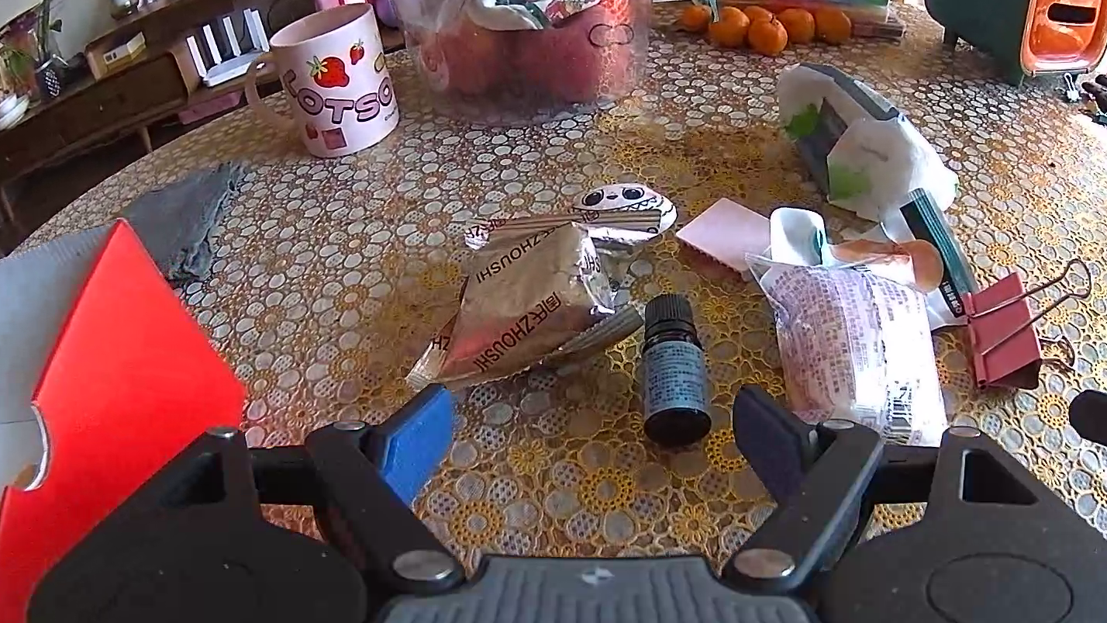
the counter at (307, 235) or the small dark bottle at (673, 371) in front: the small dark bottle
farther of the red box at (113, 406) and the silver packet at (524, 313): the silver packet
spatial distance the red box at (113, 406) to the small dark bottle at (673, 371): 20 cm
